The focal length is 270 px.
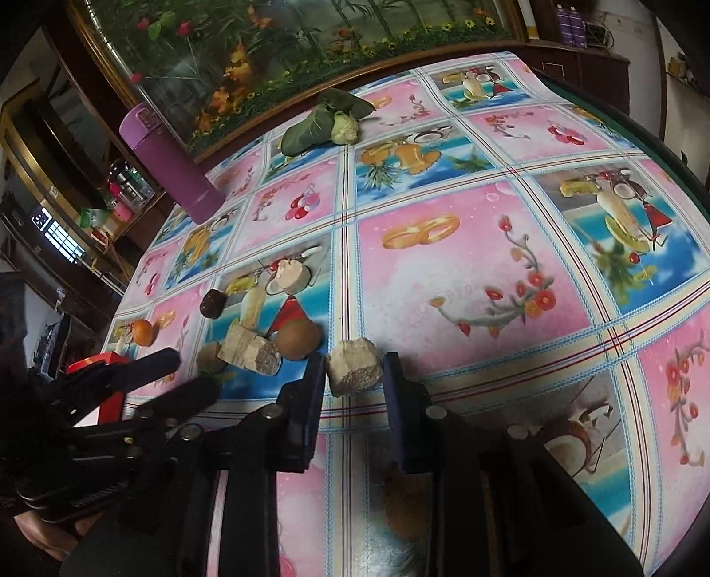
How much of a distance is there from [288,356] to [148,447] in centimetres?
9.2

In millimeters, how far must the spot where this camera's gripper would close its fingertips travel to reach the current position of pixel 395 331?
31

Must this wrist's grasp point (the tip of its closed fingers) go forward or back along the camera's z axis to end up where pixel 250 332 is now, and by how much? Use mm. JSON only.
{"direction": "forward", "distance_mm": 33}

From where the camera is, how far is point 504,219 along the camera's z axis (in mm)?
154

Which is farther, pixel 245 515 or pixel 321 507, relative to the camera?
pixel 321 507

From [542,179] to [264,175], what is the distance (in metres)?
0.366

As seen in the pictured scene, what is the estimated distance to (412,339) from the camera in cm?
13.7

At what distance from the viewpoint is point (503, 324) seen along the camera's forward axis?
0.120 meters

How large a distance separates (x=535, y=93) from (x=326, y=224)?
1.195ft

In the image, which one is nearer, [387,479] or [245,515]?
[245,515]

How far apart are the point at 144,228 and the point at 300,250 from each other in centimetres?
158.9

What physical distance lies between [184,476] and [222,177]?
51.7 centimetres

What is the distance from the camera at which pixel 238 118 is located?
1003 mm

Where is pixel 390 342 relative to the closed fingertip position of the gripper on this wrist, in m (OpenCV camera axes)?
(0.019, -0.010, 0.012)

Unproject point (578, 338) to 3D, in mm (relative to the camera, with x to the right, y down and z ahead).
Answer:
(110, 22, 97)

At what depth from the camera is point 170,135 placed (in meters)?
0.287

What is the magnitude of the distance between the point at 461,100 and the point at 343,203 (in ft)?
0.831

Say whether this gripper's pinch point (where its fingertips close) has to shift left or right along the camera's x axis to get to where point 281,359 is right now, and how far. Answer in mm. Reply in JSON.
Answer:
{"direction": "left", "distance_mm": 45}

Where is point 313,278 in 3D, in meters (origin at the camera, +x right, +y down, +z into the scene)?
(-0.027, -0.010, 0.193)

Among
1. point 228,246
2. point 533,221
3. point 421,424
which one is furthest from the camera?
point 228,246

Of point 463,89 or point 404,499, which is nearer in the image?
point 404,499

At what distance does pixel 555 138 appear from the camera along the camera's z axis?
7.01 inches

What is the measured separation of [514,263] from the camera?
5.32 inches

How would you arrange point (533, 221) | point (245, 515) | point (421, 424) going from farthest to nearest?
point (533, 221) → point (421, 424) → point (245, 515)

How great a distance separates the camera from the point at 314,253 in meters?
0.208

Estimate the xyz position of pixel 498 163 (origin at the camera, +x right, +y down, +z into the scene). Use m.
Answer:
(0.123, -0.109, 0.187)

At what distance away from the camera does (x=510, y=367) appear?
0.353ft
